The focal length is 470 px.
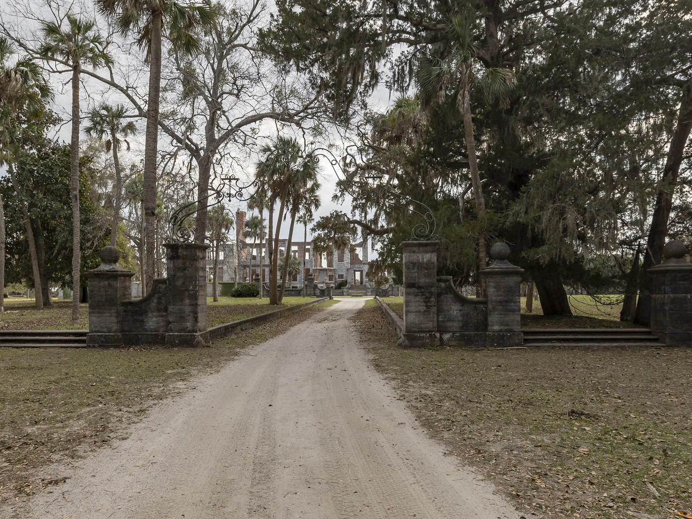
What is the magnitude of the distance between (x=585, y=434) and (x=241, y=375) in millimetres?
5458

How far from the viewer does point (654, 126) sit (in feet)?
45.5

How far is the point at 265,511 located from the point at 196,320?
8.99 metres

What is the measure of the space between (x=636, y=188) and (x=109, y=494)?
13.8 meters

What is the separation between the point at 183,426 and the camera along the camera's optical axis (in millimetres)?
5128

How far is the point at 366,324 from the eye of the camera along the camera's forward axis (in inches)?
741

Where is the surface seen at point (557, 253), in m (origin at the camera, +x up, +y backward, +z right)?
(0.10, -13.49, 5.72)

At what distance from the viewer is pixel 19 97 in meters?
15.2

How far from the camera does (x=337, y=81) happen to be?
15472 millimetres

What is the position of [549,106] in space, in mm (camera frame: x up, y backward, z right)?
(4393, -14771, 5876)

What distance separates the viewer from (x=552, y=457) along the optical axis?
4.33 meters

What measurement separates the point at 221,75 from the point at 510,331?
13.5 m

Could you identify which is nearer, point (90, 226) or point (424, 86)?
point (424, 86)

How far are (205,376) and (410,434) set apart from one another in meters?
4.46

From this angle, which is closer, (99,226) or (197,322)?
(197,322)

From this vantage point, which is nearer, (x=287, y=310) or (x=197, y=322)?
(x=197, y=322)

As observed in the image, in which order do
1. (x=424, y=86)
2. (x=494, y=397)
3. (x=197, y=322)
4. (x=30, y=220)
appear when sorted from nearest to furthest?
1. (x=494, y=397)
2. (x=197, y=322)
3. (x=424, y=86)
4. (x=30, y=220)

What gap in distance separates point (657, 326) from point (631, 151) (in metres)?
4.65

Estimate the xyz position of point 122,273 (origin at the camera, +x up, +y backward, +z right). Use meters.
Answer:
(-0.37, -11.36, -5.68)

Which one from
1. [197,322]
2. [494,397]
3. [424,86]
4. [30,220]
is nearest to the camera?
[494,397]

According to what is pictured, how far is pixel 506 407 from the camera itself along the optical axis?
616 cm

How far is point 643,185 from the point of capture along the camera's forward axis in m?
13.0

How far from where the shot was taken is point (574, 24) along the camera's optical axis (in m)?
14.1
